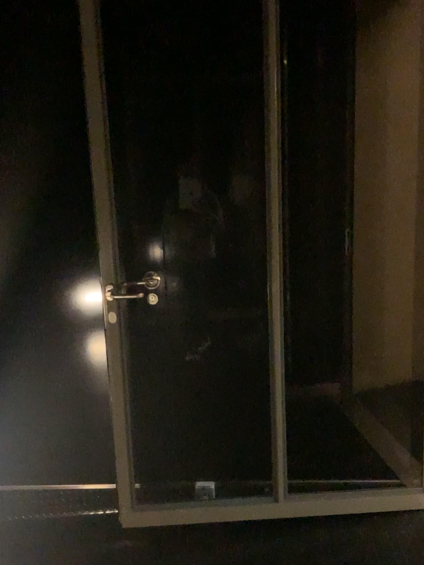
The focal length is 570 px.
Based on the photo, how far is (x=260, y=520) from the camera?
2470 millimetres

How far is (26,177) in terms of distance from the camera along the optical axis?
8.04 feet

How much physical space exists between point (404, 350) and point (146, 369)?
1144 mm

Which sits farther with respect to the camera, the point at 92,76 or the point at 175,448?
the point at 175,448

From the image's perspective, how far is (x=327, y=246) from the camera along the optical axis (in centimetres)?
240

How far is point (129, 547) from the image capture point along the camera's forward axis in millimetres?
2406

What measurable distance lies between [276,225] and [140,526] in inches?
56.4

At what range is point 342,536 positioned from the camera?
232 centimetres

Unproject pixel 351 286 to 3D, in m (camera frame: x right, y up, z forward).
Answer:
(0.60, -0.02, 2.43)

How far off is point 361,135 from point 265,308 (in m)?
0.81

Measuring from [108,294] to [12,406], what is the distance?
83 centimetres

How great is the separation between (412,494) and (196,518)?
97cm

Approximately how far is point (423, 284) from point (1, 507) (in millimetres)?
2205

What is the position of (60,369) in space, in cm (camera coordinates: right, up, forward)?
(-69, -40, 260)

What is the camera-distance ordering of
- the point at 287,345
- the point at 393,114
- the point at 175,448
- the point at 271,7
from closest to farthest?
1. the point at 271,7
2. the point at 393,114
3. the point at 287,345
4. the point at 175,448

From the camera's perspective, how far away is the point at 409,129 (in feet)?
7.38

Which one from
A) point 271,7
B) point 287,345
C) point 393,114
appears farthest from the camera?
point 287,345

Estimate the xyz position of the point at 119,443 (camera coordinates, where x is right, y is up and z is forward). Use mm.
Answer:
(-392, -683, 2411)

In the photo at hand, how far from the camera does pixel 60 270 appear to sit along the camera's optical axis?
2505mm

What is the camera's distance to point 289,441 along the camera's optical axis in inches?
102

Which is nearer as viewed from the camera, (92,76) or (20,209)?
(92,76)

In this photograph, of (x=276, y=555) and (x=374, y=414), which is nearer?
(x=276, y=555)

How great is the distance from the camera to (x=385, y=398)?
2.52 m
